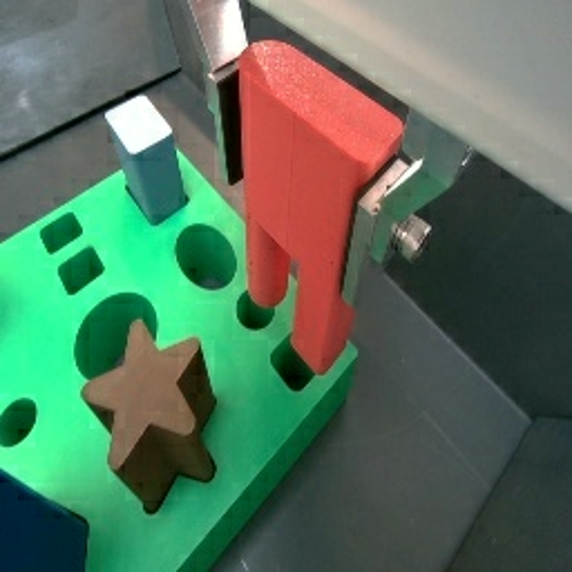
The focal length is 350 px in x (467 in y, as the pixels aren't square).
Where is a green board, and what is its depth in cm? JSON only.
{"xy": [72, 282], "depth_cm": 26.3}
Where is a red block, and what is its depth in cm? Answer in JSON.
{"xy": [311, 139], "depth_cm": 11.2}
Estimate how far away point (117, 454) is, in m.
0.139
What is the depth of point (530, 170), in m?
0.064
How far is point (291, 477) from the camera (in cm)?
23.1
